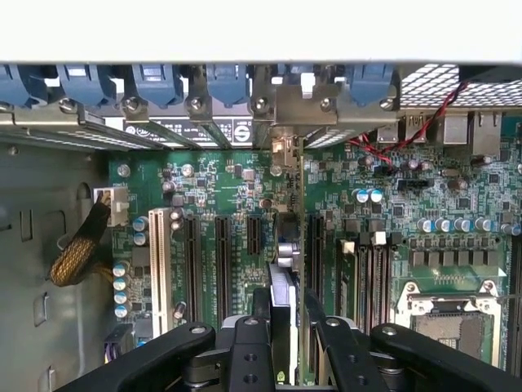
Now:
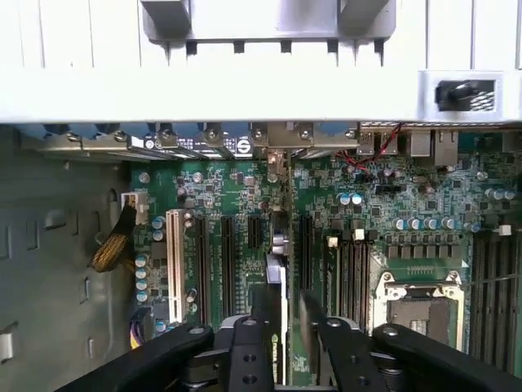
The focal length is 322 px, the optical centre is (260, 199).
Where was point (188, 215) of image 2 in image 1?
[175, 214]
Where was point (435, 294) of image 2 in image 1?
[467, 308]
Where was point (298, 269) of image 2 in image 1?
[306, 279]
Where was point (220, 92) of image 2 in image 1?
[199, 13]
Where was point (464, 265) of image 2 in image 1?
[501, 273]
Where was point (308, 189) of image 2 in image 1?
[318, 184]
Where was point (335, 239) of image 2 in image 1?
[351, 244]
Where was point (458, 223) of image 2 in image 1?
[495, 224]
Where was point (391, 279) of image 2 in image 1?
[416, 290]
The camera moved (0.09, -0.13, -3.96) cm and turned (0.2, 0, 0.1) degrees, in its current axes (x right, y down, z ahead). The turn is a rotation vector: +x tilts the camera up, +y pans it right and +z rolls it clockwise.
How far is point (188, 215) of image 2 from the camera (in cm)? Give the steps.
Same point in image 1: (175, 214)
Lens distortion: small
Corrected for the turn = (175, 214) rotated by (-0.2, 0, -0.1) degrees = (175, 215)
Shift in x = 175 - 188 = -13 px
Pixels from centre = 175 - 260 = -85 px
Depth = (focal length × move right - pixels from centre × move ahead) / shift = (322 × 0.09 - (-85) × (-3.96)) / (-13) = (28.98 - 336.6) / (-13) = -307.62 / (-13) = 23.7 cm
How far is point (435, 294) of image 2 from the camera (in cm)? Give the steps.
Same point in image 1: (467, 308)
Lens distortion: small
Corrected for the turn = (467, 308) rotated by (-0.2, 0, -0.1) degrees = (467, 309)
Shift in x = 467 - 435 = 32 px
Pixels from centre = 467 - 260 = 207 px
Depth = (focal length × move right - pixels from centre × move ahead) / shift = (322 × 0.09 - 207 × (-3.96)) / 32 = (28.98 - (-819.72)) / 32 = 848.7 / 32 = 26.5 cm
